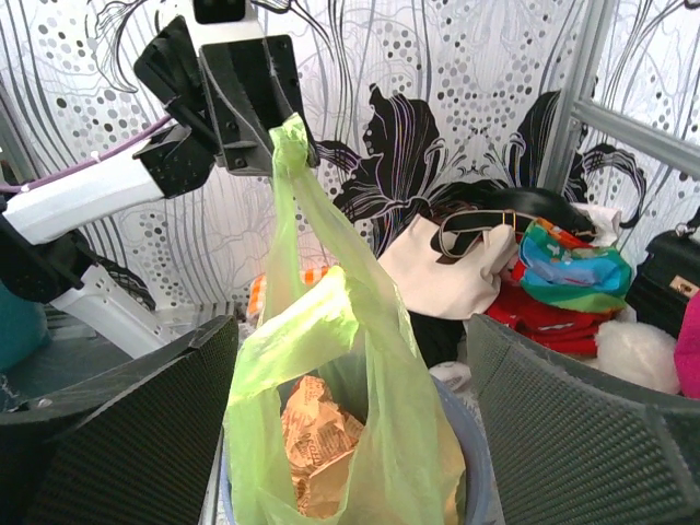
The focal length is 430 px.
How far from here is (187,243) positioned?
0.92 meters

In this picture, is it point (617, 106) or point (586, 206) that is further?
point (586, 206)

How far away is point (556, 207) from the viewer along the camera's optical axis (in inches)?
31.47

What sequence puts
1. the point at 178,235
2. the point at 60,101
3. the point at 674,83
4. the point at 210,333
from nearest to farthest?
the point at 210,333 → the point at 674,83 → the point at 60,101 → the point at 178,235

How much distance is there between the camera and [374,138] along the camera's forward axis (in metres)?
0.85

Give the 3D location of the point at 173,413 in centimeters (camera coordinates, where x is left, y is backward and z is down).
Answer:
(4.0, -9.6, 3.3)

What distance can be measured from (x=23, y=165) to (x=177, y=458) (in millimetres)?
875

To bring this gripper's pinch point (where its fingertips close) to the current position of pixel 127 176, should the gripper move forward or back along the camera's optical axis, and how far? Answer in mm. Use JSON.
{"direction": "forward", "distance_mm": 261}

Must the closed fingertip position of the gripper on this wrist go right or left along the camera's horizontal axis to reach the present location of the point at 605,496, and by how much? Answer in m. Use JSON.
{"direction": "right", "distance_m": 0.042}

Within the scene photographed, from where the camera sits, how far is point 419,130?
854 mm

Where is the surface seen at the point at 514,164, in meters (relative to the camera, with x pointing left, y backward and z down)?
(-0.360, -0.935, -0.229)

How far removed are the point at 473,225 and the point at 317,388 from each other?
0.53 meters

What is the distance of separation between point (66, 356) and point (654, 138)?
3.839 ft

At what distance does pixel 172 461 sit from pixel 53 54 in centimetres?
82.1

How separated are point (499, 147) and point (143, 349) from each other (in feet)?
2.55

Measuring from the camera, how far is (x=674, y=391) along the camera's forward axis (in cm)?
57.1

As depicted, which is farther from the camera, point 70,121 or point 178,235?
point 178,235

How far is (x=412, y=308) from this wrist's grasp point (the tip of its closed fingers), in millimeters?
703

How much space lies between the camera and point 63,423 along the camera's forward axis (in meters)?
0.06

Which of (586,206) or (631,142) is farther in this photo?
(586,206)

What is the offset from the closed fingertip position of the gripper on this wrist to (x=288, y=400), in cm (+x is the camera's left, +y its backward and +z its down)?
(6.5, -28.9, 11.8)

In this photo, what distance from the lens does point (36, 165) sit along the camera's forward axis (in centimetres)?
77.1

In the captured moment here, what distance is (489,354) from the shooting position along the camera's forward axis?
124 millimetres

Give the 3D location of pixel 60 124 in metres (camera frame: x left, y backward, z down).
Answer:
(0.510, -0.735, -0.253)

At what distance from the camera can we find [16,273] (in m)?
0.46

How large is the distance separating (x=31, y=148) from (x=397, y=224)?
0.73 m

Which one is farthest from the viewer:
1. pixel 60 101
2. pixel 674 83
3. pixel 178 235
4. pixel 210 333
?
pixel 178 235
